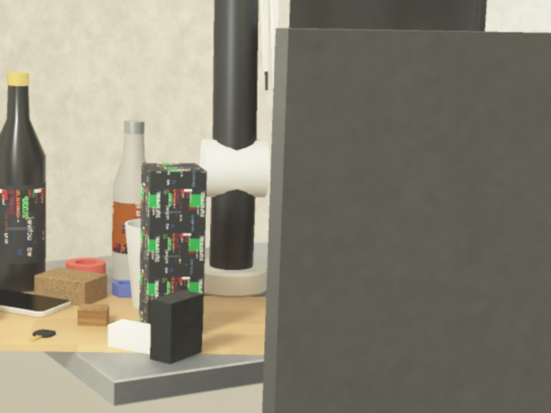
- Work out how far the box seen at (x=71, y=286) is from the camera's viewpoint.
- 5.4 feet.
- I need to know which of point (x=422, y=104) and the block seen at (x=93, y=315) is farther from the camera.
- The block seen at (x=93, y=315).
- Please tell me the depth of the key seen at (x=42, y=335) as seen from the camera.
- 4.9 feet.
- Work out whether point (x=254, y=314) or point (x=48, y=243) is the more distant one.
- Point (x=48, y=243).
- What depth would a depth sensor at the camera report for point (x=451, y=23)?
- 5.3 feet.
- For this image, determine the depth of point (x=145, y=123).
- 14.7 feet.
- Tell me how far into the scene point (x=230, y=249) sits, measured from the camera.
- 5.6 feet.
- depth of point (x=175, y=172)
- 4.8 feet.
